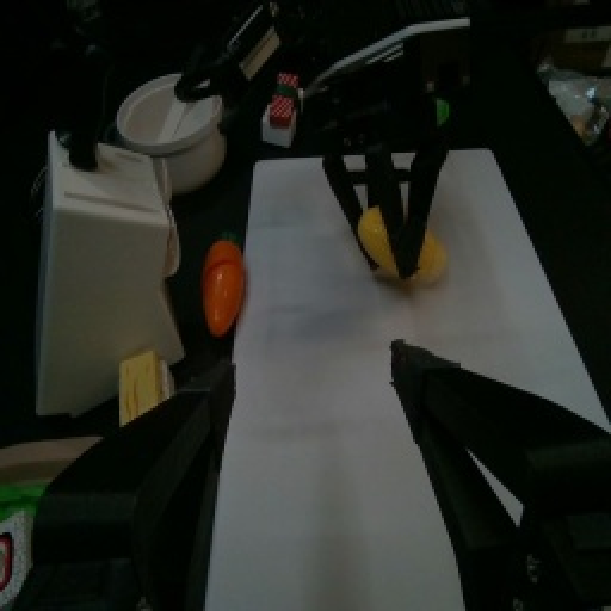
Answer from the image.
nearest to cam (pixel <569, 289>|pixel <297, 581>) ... pixel <297, 581>
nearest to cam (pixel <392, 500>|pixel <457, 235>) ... pixel <392, 500>
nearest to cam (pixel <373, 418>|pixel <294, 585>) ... pixel <294, 585>
